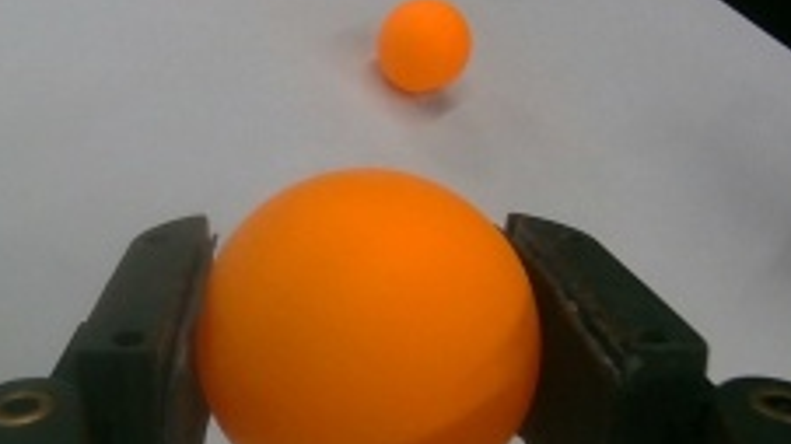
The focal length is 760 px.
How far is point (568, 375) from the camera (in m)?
0.08
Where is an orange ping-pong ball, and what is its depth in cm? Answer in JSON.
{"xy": [369, 326], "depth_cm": 6.9}
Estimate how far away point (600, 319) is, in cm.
7.3
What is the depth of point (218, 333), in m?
0.08
